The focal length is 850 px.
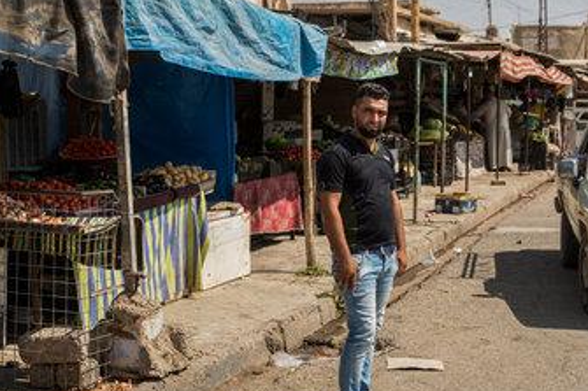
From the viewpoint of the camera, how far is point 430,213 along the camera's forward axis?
1459 centimetres

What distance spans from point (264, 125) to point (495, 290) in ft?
20.1

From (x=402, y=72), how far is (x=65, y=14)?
14.5m

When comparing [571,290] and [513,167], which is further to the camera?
[513,167]

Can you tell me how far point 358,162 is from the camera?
16.0 ft

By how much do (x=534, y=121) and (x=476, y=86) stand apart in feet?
8.83

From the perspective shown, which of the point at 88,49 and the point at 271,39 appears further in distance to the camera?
the point at 271,39

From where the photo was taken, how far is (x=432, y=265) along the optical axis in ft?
35.5

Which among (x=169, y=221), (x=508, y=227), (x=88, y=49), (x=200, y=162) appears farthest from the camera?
(x=508, y=227)

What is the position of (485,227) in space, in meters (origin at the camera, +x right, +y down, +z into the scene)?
(3.24, 0.54, 14.30)

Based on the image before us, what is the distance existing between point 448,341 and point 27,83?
537cm

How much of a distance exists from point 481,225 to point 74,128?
7820mm

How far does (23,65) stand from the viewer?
935 cm

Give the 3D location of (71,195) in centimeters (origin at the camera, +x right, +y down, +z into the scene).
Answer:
(-175, 0, 681)

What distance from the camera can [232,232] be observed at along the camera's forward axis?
8.86 m

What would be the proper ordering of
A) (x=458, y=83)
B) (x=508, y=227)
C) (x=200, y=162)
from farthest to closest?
(x=458, y=83)
(x=508, y=227)
(x=200, y=162)

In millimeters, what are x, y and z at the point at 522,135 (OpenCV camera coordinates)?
(6671, -1738, 24460)

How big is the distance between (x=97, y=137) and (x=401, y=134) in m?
10.2

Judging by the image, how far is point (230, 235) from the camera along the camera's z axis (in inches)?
347

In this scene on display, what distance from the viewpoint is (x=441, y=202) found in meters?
14.7

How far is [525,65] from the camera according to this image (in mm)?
19993

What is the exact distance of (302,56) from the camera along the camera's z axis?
933cm

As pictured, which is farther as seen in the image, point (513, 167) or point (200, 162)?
point (513, 167)
